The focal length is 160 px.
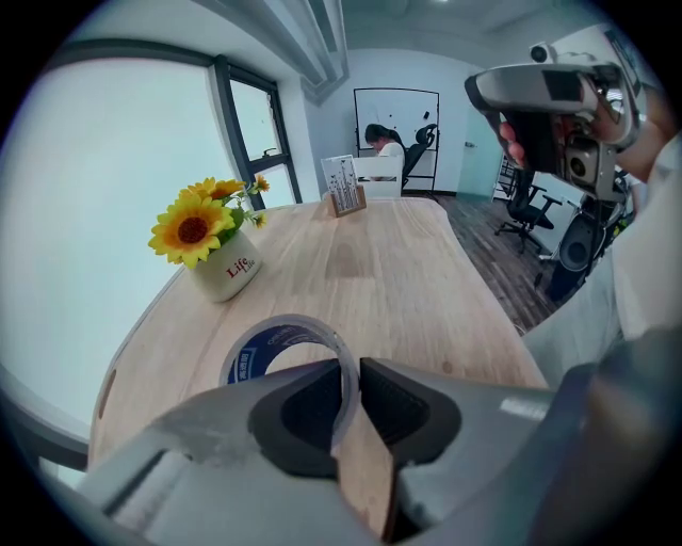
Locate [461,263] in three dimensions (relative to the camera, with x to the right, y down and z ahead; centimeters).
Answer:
(20.1, -2.0, 23.4)

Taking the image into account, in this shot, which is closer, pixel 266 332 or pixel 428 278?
pixel 266 332

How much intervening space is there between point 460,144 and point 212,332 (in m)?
3.21

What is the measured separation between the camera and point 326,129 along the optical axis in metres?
1.82

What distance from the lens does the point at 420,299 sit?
19.7cm

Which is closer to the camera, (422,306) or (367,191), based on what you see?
(422,306)

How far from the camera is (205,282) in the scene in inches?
7.95

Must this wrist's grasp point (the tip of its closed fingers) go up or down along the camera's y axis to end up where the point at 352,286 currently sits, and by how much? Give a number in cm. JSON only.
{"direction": "up", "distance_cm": 3.8}

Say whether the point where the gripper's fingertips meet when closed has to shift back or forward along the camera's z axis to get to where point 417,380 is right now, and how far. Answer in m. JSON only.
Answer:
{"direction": "back", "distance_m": 0.043}

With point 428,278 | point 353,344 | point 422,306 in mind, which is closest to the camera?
point 353,344

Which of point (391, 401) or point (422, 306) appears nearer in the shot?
point (391, 401)

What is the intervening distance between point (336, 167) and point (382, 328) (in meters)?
0.38

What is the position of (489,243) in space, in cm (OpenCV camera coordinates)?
(157.9, -34.5, 135.3)

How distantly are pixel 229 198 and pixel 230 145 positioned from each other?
1141 mm

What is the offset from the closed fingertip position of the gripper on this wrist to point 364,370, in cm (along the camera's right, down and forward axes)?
(0.7, 1.0, -1.2)

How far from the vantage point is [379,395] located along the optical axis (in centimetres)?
8.2

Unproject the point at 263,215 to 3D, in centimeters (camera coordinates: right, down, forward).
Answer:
(-15.4, -11.7, 28.7)

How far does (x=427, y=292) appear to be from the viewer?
203mm

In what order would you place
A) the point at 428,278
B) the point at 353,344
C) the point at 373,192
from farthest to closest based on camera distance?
the point at 373,192, the point at 428,278, the point at 353,344

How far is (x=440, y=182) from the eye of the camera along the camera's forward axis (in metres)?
2.13

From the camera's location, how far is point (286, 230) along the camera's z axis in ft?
1.27

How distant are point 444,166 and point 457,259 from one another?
108.40 inches

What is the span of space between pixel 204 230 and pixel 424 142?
1457 mm

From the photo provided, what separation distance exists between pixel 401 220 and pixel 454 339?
0.961ft

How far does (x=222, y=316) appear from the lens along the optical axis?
21.1cm

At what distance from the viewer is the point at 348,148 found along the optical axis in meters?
2.00

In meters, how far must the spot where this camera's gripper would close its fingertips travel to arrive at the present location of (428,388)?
0.06
